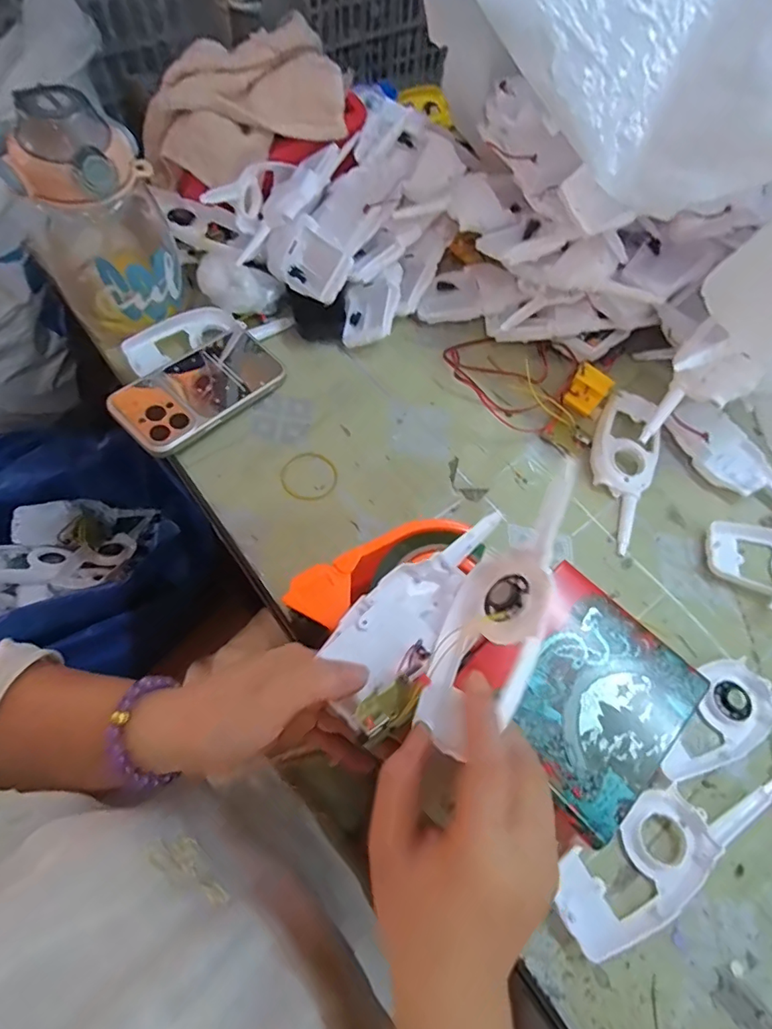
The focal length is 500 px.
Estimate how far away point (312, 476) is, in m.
0.436
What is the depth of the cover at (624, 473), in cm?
45.5
